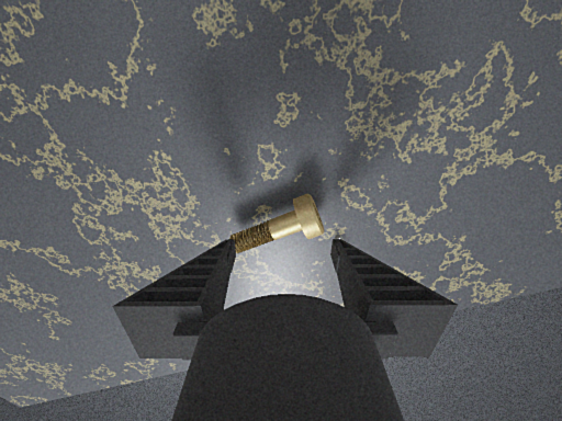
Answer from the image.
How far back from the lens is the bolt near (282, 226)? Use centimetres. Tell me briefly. It's about 15.7 cm away.
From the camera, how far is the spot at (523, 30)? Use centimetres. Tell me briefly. 12.2 cm or so.
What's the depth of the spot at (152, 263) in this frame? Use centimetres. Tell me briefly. Approximately 20.6 cm.
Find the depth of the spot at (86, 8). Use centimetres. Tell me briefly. I'd say 12.4 cm.
